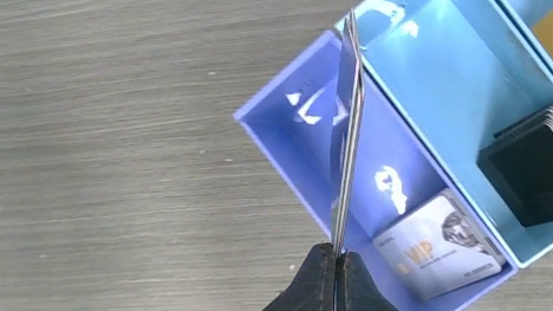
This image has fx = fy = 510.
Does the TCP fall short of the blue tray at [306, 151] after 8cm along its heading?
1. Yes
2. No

1

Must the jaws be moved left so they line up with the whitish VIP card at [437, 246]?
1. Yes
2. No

2

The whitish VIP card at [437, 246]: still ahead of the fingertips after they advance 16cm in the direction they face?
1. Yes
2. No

2

